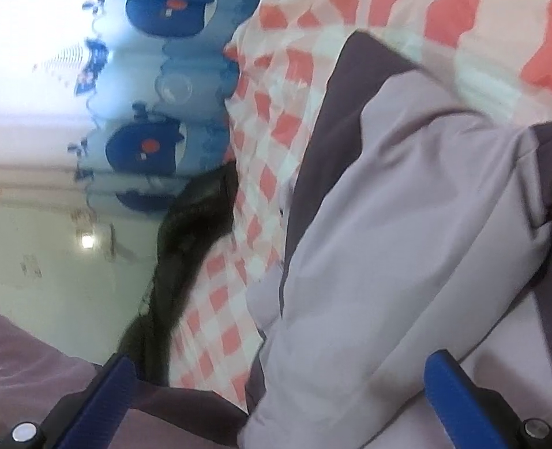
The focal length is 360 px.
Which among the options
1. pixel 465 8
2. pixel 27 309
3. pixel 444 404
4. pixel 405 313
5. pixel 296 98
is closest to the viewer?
pixel 444 404

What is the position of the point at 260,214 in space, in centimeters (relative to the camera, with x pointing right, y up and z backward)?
(-2.9, 1.9, -65.6)

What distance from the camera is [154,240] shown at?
118.3 centimetres

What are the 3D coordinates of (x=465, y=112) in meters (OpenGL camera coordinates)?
(0.089, 0.055, -0.146)

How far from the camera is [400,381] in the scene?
14.7 centimetres

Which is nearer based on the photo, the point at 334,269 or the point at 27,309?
the point at 334,269

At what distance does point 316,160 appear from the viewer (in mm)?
251

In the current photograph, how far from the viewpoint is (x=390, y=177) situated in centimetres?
16.2

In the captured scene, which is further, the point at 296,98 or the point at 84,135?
the point at 84,135

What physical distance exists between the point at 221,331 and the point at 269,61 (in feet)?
1.804

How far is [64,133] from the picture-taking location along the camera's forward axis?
2.901 feet

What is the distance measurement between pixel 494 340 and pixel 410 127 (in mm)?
103

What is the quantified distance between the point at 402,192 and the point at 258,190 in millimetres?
526

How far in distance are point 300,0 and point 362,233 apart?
466 mm

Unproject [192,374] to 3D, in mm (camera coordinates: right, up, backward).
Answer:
(-201, -356, -782)

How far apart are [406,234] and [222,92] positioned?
2.793ft

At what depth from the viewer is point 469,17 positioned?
0.546 ft

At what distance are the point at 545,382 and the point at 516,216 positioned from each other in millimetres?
57

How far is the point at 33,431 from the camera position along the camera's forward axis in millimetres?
60

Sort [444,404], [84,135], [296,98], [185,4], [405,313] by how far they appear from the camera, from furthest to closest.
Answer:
[84,135] > [185,4] > [296,98] > [405,313] > [444,404]

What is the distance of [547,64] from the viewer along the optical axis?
0.373 ft

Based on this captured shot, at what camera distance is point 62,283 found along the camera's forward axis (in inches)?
49.32
